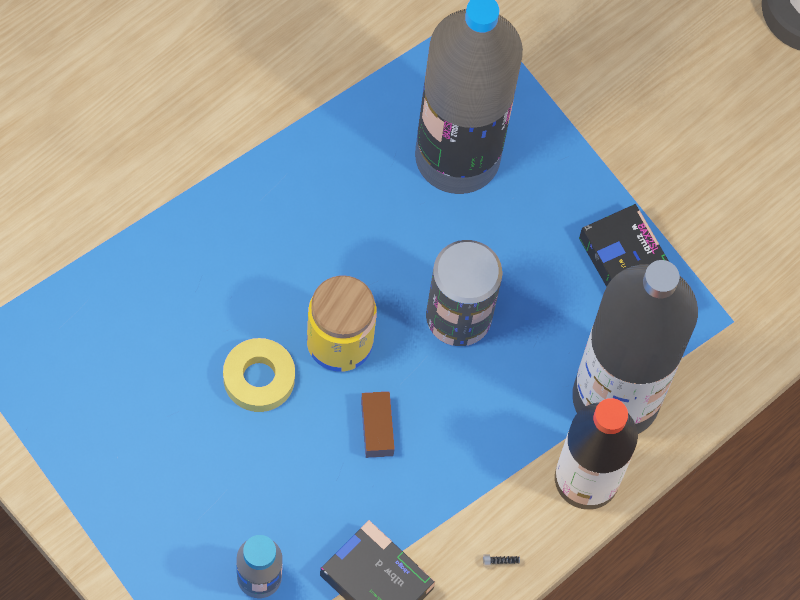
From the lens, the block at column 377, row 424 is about 2.55 metres away.
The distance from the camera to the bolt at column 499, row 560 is 2.52 metres.
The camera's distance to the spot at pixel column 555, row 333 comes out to 2.62 metres.
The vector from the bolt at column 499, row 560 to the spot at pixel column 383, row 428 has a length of 0.17 metres.
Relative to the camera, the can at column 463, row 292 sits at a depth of 2.50 metres.
